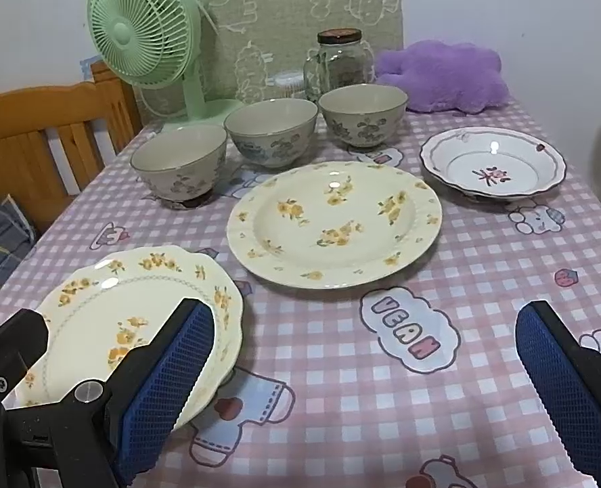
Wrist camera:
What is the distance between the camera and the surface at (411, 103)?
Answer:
63.7 centimeters
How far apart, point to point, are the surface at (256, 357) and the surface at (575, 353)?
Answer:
26.6 centimeters
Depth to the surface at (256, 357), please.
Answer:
32.0 centimeters
